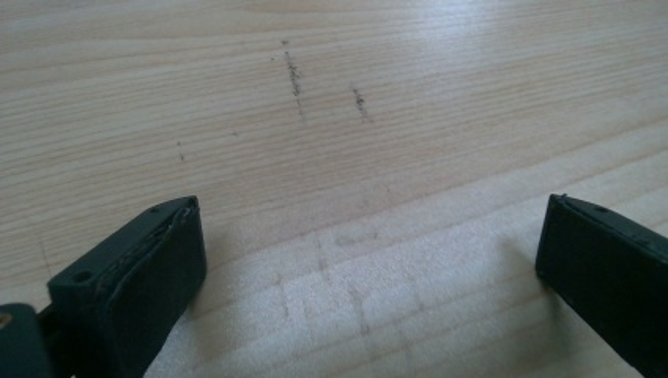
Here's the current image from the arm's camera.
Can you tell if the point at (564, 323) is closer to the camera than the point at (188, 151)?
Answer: yep
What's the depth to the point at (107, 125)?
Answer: approximately 4.7 inches
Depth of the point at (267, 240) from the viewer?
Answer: approximately 4.0 inches
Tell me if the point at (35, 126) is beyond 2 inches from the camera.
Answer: yep
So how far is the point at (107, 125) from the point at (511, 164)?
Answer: approximately 5.5 inches
